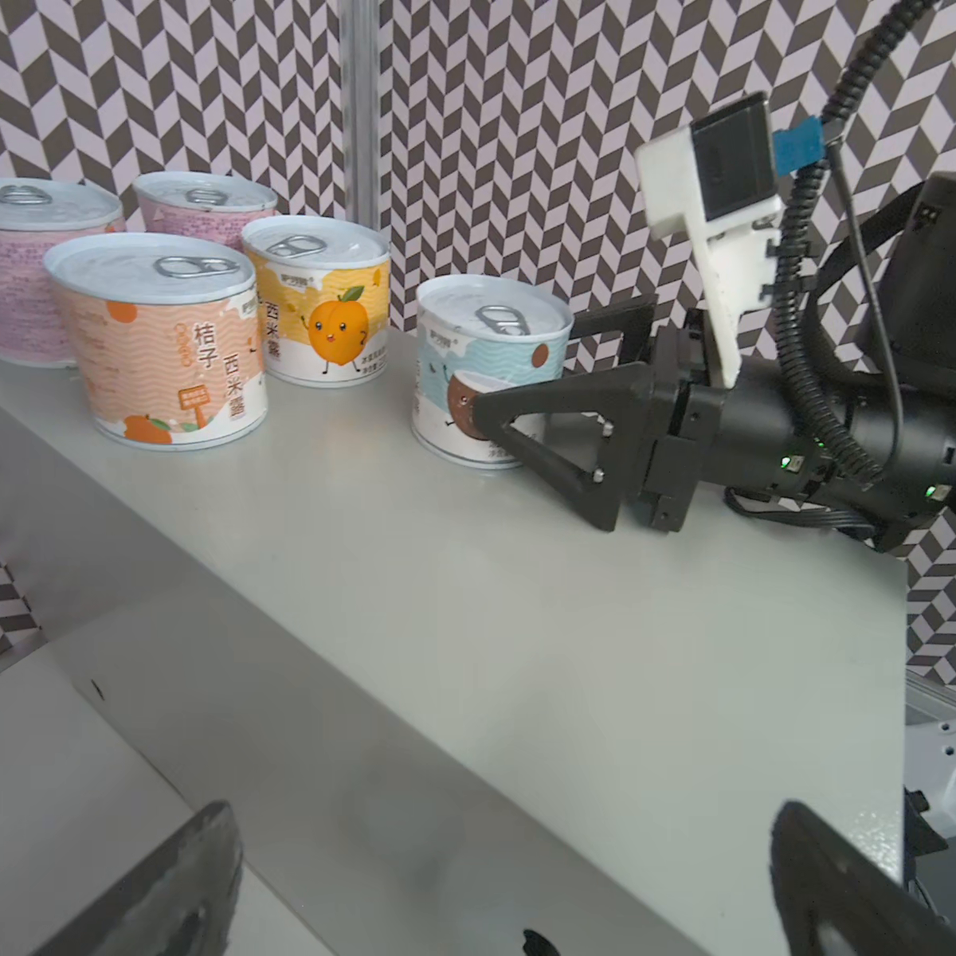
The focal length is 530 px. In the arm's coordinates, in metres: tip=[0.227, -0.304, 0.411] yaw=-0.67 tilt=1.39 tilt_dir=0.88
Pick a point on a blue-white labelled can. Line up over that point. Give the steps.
Blue-white labelled can: at (491, 319)
Where the gripper would land: (470, 937)
Offset right in the picture ≈ 0.000 m
Offset up in the picture ≈ 0.201 m
Picture right, in the arm's axes = (cos(yaw), sin(yaw)) = (cos(-0.67), sin(-0.67)) = (0.784, -0.621)
Picture up, in the arm's axes = (-sin(yaw), cos(yaw)) = (0.621, 0.784)
Move = offset right × picture right + offset up × picture up = 0.000 × (0.784, -0.621) + 0.201 × (0.621, 0.784) = (0.125, 0.158) m
Target = tip + move = (0.227, -0.304) + (0.125, 0.158) = (0.352, -0.146) m
Length of the move = √(0.125² + 0.158²) = 0.201 m
Lined up already (within 0.02 m)? 0.201 ≥ 0.02, so no
